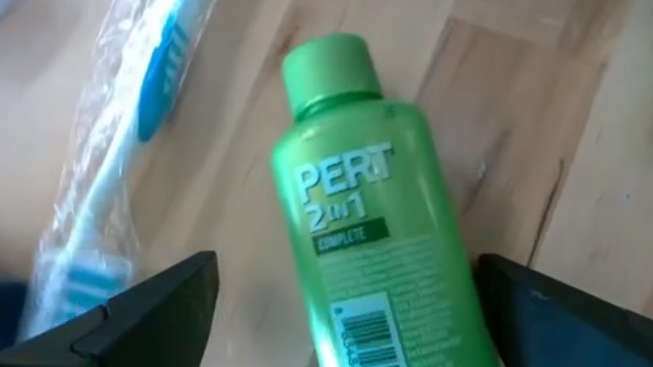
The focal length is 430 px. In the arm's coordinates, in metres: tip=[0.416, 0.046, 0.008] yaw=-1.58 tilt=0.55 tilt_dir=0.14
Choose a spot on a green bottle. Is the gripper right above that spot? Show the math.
Green bottle: at (379, 269)
Going straight down, the gripper lands at: (348, 280)
Error right in the image ≈ 0.007 m
Error up in the image ≈ 0.002 m
Image right, in the arm's axes = (cos(yaw), sin(yaw)) = (cos(-1.58), sin(-1.58)) = (-0.009, -1.000)
Image up, in the arm's axes = (-sin(yaw), cos(yaw)) = (1.000, -0.009)
Move = error right × image right + error up × image up = 0.007 × (-0.009, -1.000) + 0.002 × (1.000, -0.009) = (0.002, -0.007) m
Target = tip + move = (0.416, 0.046) + (0.002, -0.007) = (0.418, 0.039) m
Distance to move = √(0.002² + (-0.007)²) = 0.007 m
Lined up (within 0.02 m)? 0.007 < 0.02, so yes
